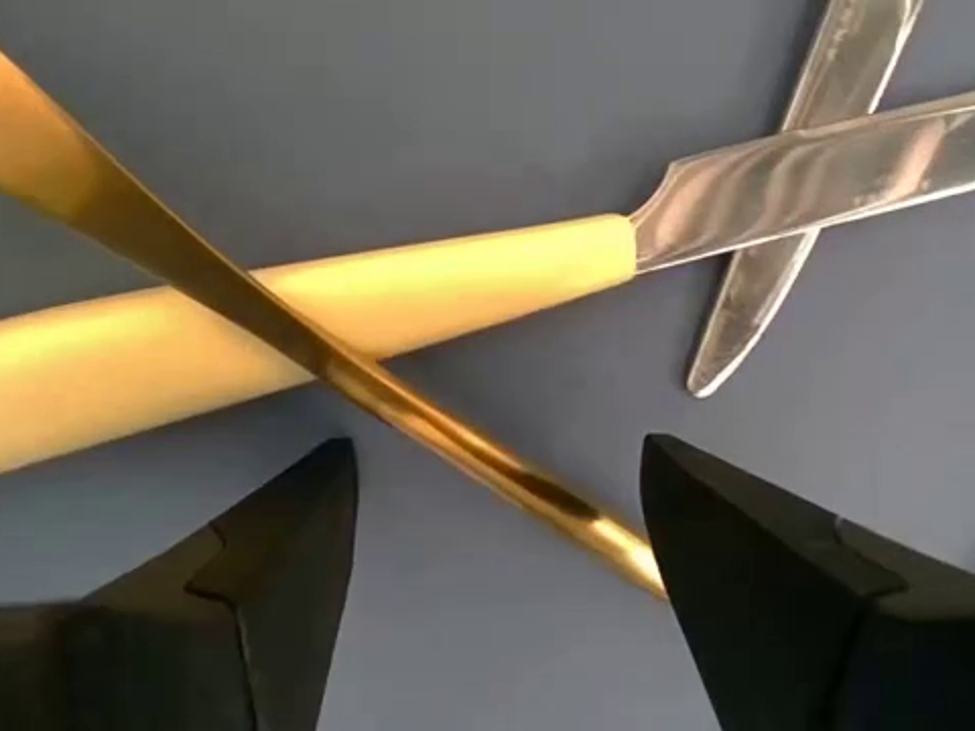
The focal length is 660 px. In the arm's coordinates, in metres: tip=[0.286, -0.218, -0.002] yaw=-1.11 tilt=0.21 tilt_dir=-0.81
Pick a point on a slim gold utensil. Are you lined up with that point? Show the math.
Slim gold utensil: pixel (382, 407)
Where the gripper would land: (491, 477)
Error right in the image ≈ -0.019 m
Error up in the image ≈ 0.016 m
Image right, in the arm's axes = (cos(yaw), sin(yaw)) = (cos(-1.11), sin(-1.11)) = (0.445, -0.896)
Image up, in the arm's axes = (-sin(yaw), cos(yaw)) = (0.896, 0.445)
Move = error right × image right + error up × image up = -0.019 × (0.445, -0.896) + 0.016 × (0.896, 0.445) = (0.006, 0.024) m
Goal = tip + move = (0.286, -0.218) + (0.006, 0.024) = (0.292, -0.194) m
Length of the move = √(0.006² + 0.024²) = 0.025 m
Lined up (within 0.02 m)? 0.025 ≥ 0.02, so no
